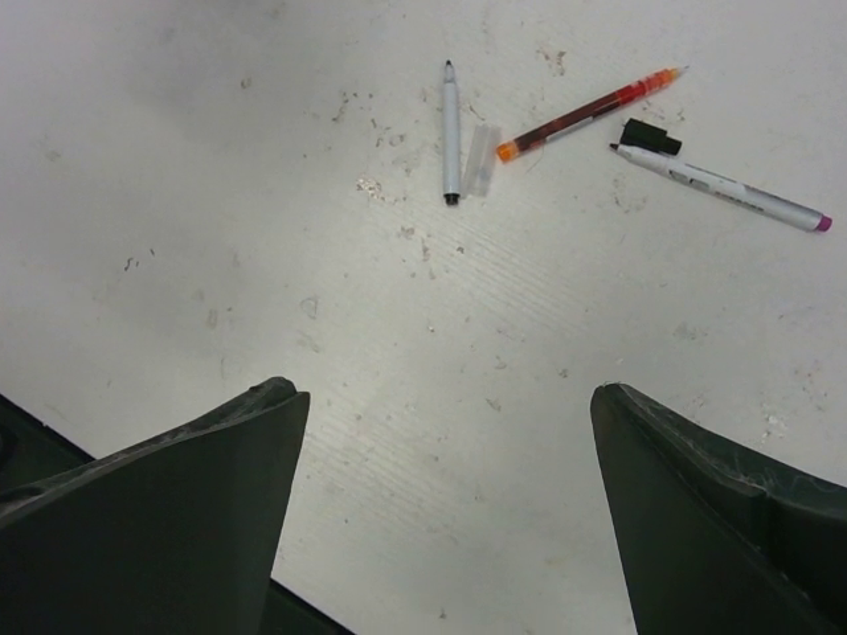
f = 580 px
Which side of the white pen at (760, 201) would you tap to send it away from the middle of the picture, left or right?
=> Left
Measuring distance in pixels from the image's bottom edge, which of the white pen at (760, 201) or the red translucent stick pen at (662, 78) is farther?
=> The red translucent stick pen
If the picture loses rows of pixels from its top, does the white pen at (760, 201) outlast the red translucent stick pen at (662, 78)?
=> Yes
